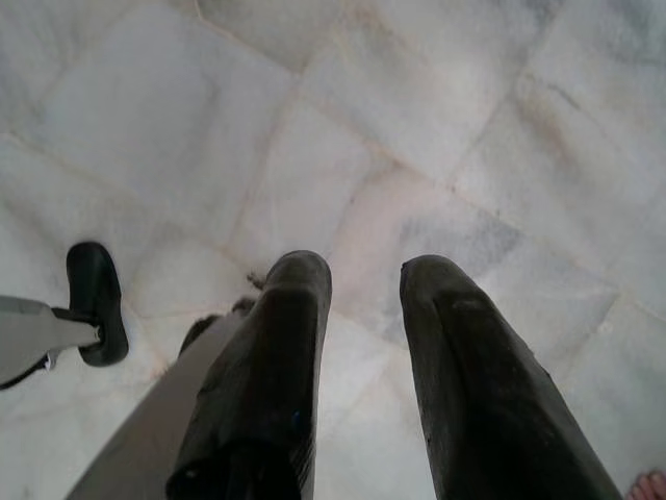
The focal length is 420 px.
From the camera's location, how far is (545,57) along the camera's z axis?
0.634m

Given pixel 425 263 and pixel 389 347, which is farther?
pixel 389 347

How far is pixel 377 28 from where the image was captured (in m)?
0.626

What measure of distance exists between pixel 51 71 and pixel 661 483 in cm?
117.6

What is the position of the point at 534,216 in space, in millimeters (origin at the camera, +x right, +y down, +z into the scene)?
(321, -48, 659)

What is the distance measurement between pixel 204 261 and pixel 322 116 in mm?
290

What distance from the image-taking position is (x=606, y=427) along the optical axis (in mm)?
698

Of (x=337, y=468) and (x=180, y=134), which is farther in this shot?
(x=337, y=468)

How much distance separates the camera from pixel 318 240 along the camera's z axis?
658mm

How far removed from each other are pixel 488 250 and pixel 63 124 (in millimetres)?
688

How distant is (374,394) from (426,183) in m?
0.350

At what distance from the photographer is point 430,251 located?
0.662 m

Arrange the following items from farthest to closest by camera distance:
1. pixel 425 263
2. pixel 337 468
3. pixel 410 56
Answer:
1. pixel 337 468
2. pixel 410 56
3. pixel 425 263

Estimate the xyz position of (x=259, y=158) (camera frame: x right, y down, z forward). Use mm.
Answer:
(-110, -134, 644)

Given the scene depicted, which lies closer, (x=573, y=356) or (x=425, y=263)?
(x=425, y=263)

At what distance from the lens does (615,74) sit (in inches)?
25.12

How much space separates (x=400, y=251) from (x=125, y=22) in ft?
1.774

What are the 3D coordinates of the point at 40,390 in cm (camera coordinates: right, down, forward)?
(-47.8, 23.5, 68.8)

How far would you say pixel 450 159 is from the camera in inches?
25.46

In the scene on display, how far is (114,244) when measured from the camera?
659mm

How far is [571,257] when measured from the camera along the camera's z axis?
666 millimetres

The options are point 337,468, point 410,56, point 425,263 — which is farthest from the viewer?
point 337,468

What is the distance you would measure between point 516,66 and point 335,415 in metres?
0.621
